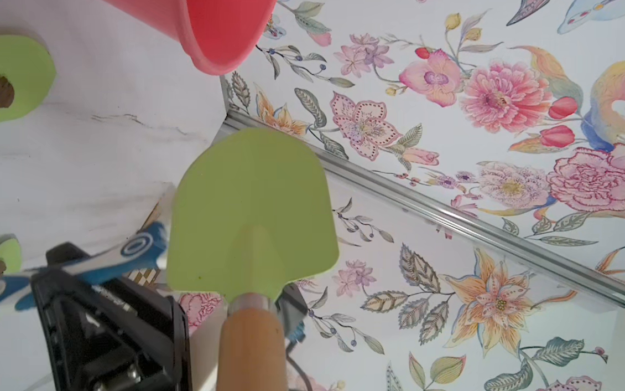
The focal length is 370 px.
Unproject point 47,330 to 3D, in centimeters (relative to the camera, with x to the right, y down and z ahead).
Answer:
(-14.0, 6.6, 17.1)

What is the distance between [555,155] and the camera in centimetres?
67.5

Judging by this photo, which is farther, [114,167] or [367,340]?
[367,340]

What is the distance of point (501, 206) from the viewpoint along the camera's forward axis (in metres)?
0.830

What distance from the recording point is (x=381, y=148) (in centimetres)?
83.5

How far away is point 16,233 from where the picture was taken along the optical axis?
371 millimetres

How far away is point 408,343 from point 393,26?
1.871ft

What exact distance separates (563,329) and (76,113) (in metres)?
0.979

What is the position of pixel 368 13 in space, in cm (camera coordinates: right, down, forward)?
(7.4, -24.6, 59.7)

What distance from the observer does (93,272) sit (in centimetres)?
17.0

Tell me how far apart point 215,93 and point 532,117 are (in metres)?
0.542

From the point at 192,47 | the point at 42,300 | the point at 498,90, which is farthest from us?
the point at 498,90

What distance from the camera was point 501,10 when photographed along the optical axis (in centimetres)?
52.5

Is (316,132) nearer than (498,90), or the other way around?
(498,90)

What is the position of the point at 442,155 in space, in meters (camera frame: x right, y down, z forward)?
(0.241, -0.066, 0.780)

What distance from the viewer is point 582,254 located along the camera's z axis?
0.846m

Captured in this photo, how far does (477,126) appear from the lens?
68.9cm

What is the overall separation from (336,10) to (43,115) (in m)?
0.440

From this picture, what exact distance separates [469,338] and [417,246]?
208mm

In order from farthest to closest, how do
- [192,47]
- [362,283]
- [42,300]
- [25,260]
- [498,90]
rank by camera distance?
1. [362,283]
2. [498,90]
3. [25,260]
4. [192,47]
5. [42,300]

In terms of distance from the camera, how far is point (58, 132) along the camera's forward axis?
385mm

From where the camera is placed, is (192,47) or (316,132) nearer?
(192,47)

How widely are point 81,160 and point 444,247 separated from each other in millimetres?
760
